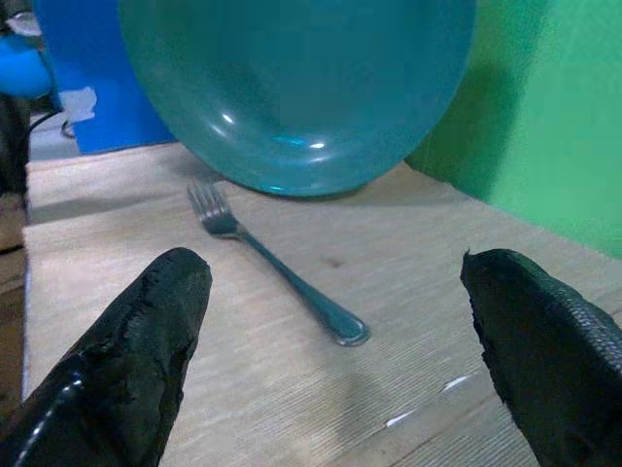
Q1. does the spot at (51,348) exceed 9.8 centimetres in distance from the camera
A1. yes

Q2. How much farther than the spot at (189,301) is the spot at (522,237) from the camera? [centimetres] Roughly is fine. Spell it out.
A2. eighteen centimetres

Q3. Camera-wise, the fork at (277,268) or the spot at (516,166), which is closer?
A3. the fork at (277,268)

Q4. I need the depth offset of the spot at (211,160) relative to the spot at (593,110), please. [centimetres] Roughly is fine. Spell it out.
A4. eight centimetres

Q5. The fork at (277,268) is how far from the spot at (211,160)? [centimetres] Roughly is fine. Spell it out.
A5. fourteen centimetres

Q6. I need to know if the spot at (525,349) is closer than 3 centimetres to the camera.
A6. no

